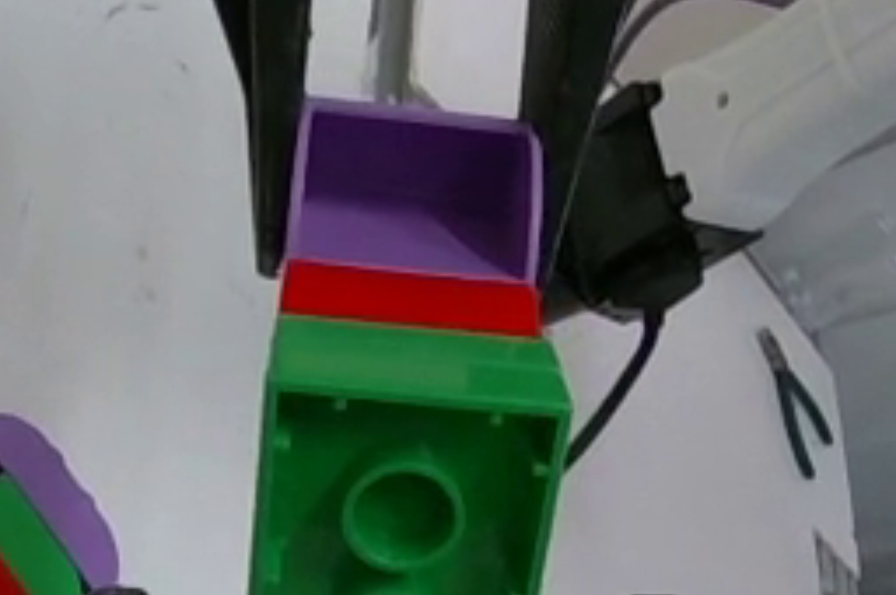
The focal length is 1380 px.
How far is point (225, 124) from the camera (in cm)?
56.7
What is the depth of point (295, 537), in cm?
15.0
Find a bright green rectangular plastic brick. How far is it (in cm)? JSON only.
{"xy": [414, 446], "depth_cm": 14.4}
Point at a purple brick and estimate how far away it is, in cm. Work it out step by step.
Pixel: (407, 190)
Opposite edges: (294, 177), (541, 205)
Span in the image = √((541 - 294)² + (205 - 177)²) = 249 px
True span ≈ 3.3 cm
Depth = focal length × true span / span in the image = 1380 × 3.3 / 249 = 18.3 cm
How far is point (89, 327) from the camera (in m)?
0.464
